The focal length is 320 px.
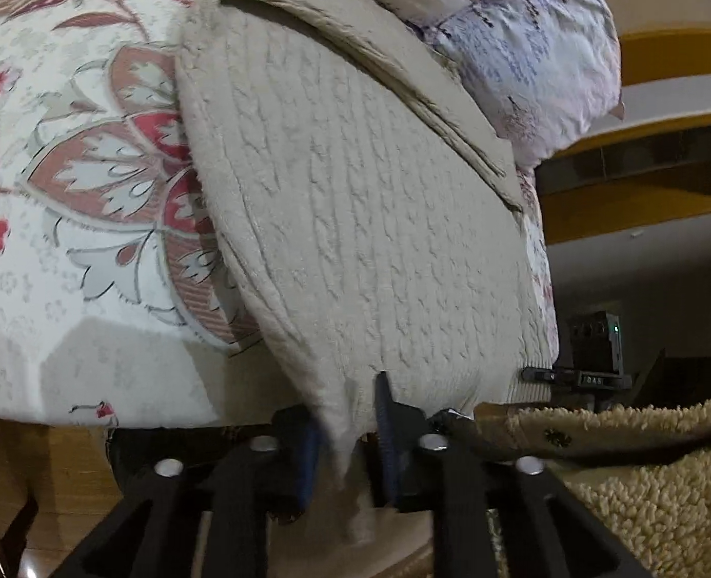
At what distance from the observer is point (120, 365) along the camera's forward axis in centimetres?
8.5

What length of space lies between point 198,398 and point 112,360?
0.036m

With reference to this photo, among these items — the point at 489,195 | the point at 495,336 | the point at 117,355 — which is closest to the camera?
the point at 117,355

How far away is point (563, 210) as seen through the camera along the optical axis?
5.131 feet

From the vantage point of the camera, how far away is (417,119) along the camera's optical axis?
0.257m

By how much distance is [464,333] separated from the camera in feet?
0.771

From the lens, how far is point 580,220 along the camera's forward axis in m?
1.500

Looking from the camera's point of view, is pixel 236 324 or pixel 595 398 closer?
pixel 236 324

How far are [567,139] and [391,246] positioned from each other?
23.58 inches

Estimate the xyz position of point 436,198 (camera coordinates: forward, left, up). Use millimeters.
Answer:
(245, -66, 74)

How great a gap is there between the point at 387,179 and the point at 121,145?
0.499ft

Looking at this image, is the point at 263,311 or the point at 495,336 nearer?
the point at 263,311

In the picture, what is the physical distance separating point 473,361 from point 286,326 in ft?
0.593

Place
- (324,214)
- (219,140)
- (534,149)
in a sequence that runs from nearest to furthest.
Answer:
(219,140) < (324,214) < (534,149)

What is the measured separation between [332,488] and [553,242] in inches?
77.80

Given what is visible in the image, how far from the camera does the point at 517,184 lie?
1.467 ft

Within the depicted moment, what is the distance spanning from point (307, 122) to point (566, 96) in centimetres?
54.6

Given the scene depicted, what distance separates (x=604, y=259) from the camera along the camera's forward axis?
1858mm

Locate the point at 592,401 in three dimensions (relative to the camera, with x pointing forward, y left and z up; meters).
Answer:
(0.303, -0.305, -0.140)

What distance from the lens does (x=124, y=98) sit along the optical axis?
91 millimetres

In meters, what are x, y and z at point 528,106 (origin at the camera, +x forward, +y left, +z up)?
(0.417, -0.296, 0.316)

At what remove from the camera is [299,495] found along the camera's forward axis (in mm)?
60
